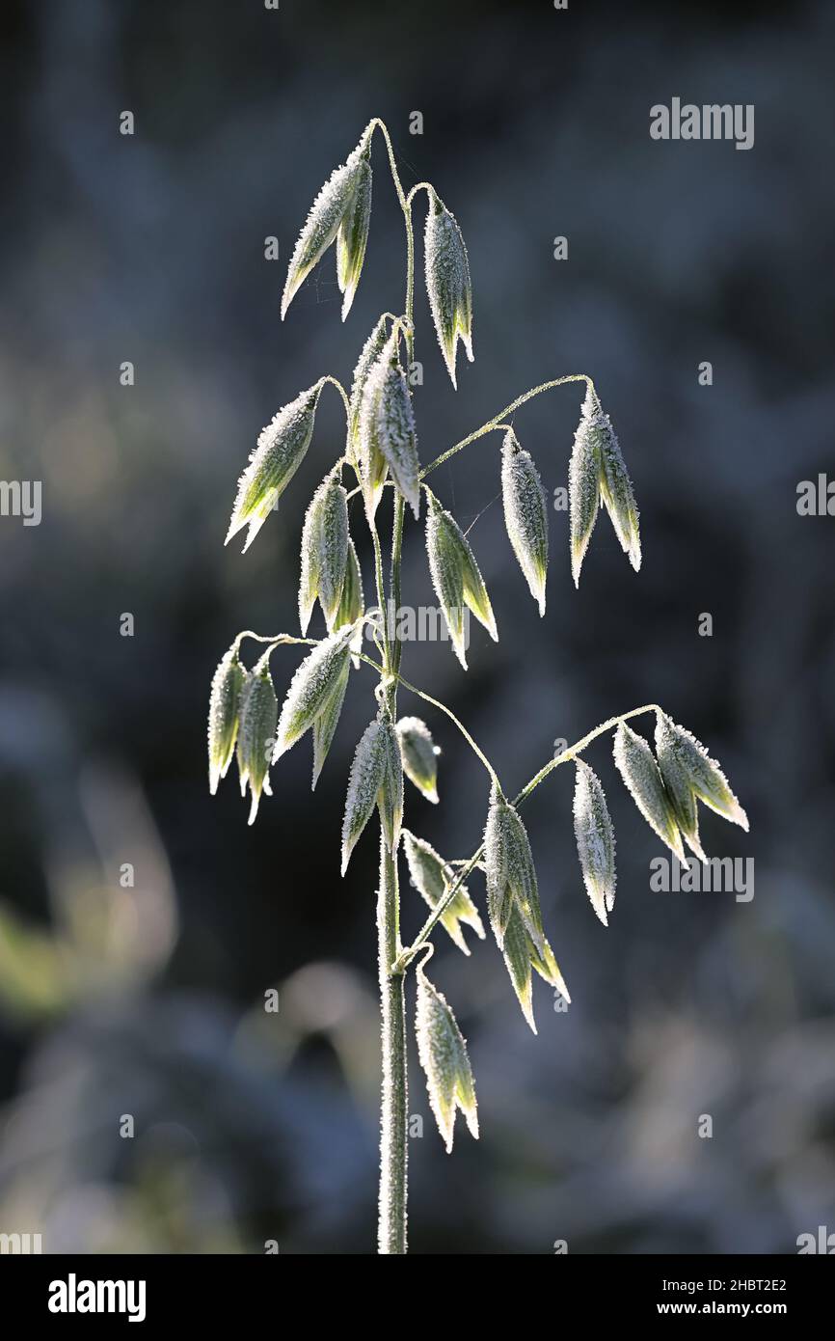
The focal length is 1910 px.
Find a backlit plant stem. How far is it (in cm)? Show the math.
Position in the image: (389, 892)
Edge pixels: (389, 136), (389, 1246)
Span in pixels = 1246 - 136 = 1110 px
Physical span ≈ 14.1 cm
Depth = focal length × physical span / span in pixels = 1910 × 14.1 / 1110 = 24.3 cm
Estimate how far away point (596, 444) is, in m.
0.25
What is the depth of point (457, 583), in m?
0.24
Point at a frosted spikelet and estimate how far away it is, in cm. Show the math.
Position in the image: (330, 227)
Edge pixels: (282, 319), (367, 127)
Span in pixels = √((367 - 282)² + (319 - 127)²) = 210 px
Physical span ≈ 2.7 cm
Depth = focal length × physical span / span in pixels = 1910 × 2.7 / 210 = 24.6 cm
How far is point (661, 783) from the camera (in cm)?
25.5
